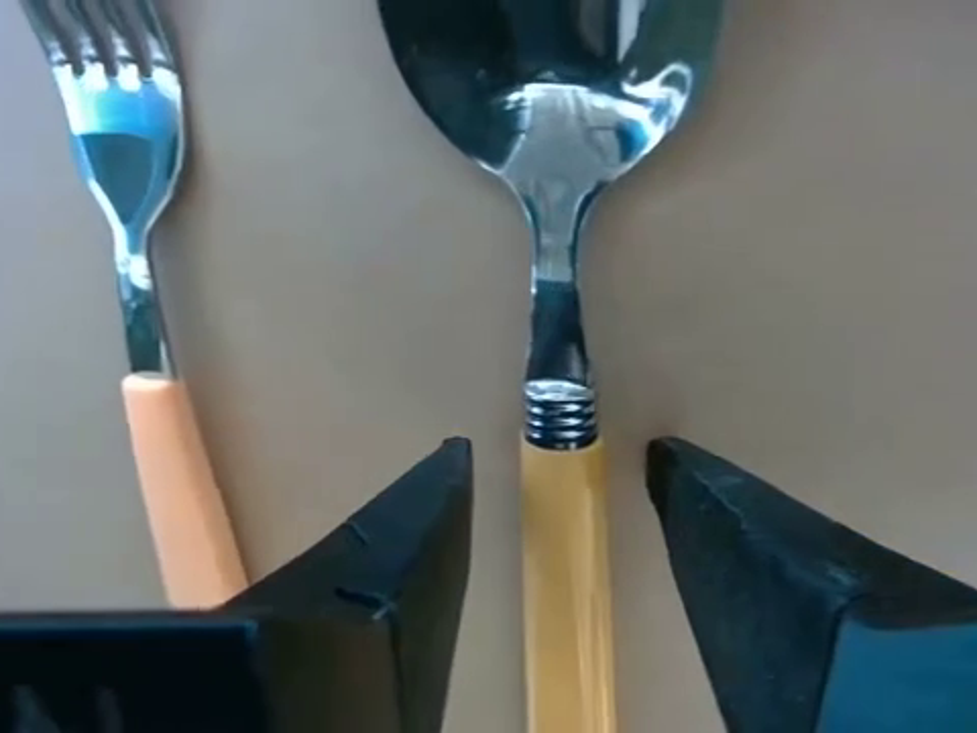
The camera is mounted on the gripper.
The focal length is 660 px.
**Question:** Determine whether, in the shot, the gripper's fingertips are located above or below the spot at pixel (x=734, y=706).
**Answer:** above

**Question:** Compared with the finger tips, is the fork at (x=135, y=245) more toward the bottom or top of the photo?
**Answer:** top

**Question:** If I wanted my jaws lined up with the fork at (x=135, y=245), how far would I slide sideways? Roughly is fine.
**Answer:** 7 cm left

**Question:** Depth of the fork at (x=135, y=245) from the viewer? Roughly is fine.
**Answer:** 10 cm

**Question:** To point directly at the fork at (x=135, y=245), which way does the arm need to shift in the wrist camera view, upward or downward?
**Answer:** up

